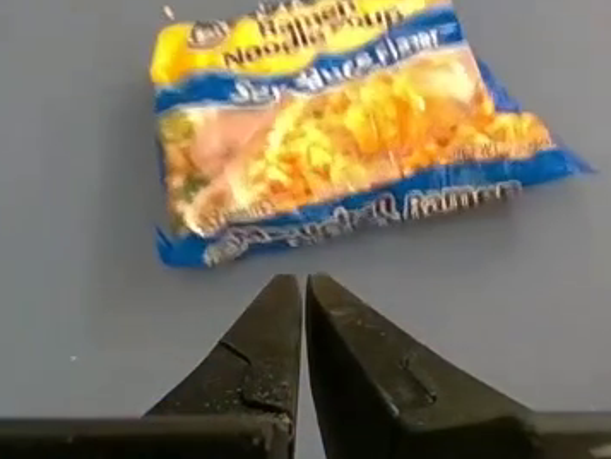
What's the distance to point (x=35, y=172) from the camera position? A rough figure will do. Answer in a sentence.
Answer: The camera is 9 in from point (x=35, y=172).
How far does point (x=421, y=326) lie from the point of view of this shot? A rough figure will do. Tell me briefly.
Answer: Somewhere near 7 in.
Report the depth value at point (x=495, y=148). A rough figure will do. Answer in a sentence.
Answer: The depth is 7 in.
